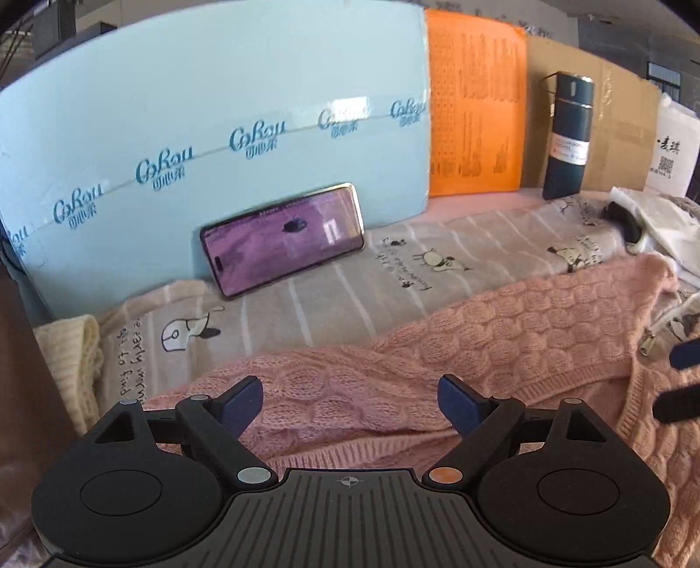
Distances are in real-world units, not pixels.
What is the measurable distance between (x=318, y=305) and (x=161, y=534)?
0.232 meters

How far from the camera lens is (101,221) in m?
0.216

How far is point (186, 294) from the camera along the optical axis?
28.0cm

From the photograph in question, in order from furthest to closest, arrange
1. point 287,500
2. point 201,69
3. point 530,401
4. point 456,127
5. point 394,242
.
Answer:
point 456,127 → point 394,242 → point 201,69 → point 530,401 → point 287,500

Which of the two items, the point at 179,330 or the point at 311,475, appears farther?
the point at 179,330

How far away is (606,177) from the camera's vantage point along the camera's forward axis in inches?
19.01

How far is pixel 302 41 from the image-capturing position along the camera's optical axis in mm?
222

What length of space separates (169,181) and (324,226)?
158 millimetres

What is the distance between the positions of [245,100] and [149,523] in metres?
0.291

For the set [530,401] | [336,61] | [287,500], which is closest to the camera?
[287,500]

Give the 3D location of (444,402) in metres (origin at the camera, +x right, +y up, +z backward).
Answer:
(0.039, -0.042, -0.128)

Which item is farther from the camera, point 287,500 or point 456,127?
point 456,127

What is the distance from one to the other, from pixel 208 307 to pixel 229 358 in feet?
0.242

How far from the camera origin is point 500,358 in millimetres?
199

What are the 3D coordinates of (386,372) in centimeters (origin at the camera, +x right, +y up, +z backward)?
(2.1, -4.2, -19.1)

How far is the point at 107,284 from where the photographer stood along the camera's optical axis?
0.244 meters

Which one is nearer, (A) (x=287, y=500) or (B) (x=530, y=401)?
(A) (x=287, y=500)

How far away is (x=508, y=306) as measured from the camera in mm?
236

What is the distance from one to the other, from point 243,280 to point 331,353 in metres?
0.143

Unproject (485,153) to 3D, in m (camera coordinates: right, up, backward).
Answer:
(0.203, 0.224, -0.430)

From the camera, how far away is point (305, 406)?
0.557 feet

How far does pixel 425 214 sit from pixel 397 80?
0.180m

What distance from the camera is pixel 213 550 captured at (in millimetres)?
38
